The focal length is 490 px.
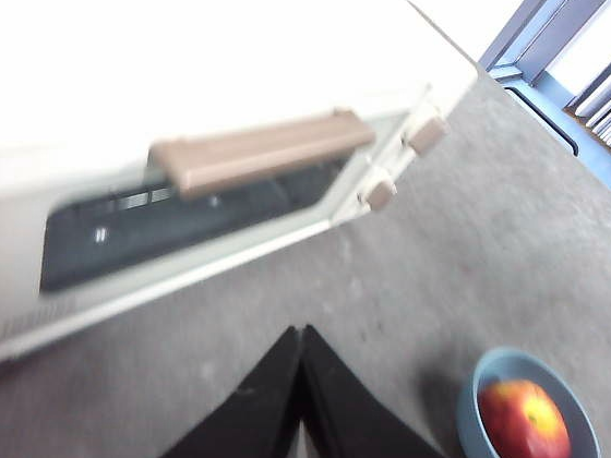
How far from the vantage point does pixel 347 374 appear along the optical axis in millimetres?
92

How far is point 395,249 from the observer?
0.545 metres

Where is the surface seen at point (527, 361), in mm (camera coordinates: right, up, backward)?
(196, -117, -444)

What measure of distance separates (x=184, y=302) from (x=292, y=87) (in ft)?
0.691

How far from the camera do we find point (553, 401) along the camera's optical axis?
0.443 m

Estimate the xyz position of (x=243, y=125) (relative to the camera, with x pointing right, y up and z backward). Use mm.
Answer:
(-31, 53, -251)

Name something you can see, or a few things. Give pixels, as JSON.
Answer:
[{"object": "oven", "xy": [217, 197]}]

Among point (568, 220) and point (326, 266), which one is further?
point (568, 220)

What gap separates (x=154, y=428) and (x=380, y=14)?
13.26 inches

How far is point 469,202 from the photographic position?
0.665 metres

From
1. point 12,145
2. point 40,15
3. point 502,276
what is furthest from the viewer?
point 502,276

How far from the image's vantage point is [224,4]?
0.952 ft

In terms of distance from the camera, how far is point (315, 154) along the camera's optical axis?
0.268 meters

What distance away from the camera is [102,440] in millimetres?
317

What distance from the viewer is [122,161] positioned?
222 millimetres

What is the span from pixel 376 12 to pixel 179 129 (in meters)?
0.220

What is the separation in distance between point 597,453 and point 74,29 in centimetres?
47.4

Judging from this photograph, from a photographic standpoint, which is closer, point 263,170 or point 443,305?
point 263,170
